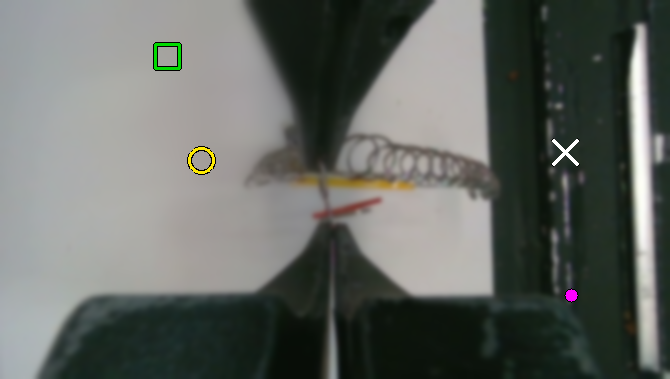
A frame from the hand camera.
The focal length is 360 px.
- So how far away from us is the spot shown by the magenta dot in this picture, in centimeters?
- The spot shown by the magenta dot sits about 25.3 cm away.
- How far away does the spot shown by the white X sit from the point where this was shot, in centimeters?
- 25.3 cm, roughly.
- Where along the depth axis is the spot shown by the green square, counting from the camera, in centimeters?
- I'd say 40.5 cm.
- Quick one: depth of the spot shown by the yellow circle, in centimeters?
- The depth is 38.7 cm.
